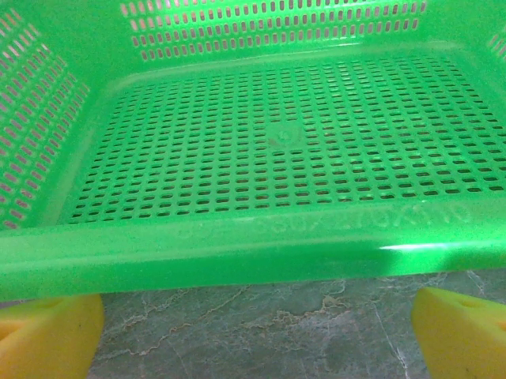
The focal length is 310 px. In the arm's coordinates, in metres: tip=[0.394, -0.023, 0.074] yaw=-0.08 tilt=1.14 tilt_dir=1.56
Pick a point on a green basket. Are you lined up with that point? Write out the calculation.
Green basket: at (253, 253)
Spot straight below the gripper: (274, 345)
Gap right in the image ≈ 0.001 m
Gap up in the image ≈ 0.008 m
Image right, in the arm's axes = (cos(yaw), sin(yaw)) = (cos(-0.08), sin(-0.08)) = (0.997, -0.080)
Image up, in the arm's axes = (-sin(yaw), cos(yaw)) = (0.080, 0.997)
Move = gap right × image right + gap up × image up = 0.001 × (0.997, -0.080) + 0.008 × (0.080, 0.997) = (0.002, 0.008) m
New position = tip + move = (0.394, -0.023) + (0.002, 0.008) = (0.396, -0.015) m
Distance to move = √(0.002² + 0.008²) = 0.008 m
Lined up (within 0.02 m)? 0.008 < 0.02, so yes
